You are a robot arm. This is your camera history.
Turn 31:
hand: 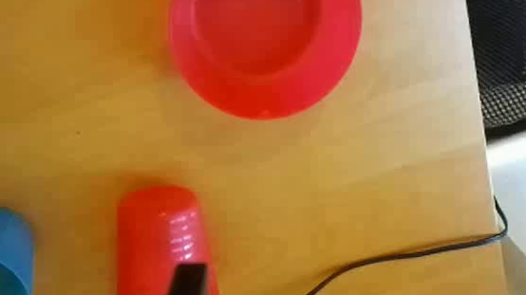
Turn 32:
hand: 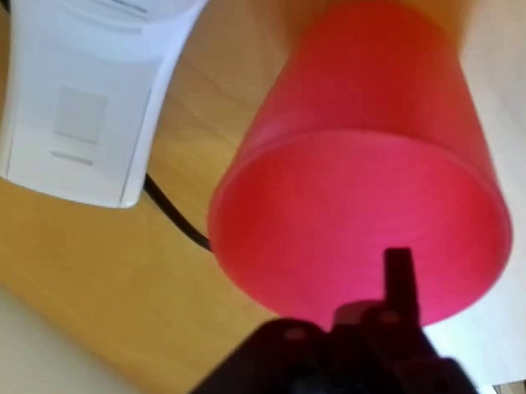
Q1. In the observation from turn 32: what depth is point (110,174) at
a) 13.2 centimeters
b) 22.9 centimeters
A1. b)

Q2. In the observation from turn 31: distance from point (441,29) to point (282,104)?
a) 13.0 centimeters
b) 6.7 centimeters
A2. a)

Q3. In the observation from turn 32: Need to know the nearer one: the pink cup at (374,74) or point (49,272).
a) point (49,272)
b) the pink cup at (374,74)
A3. b)

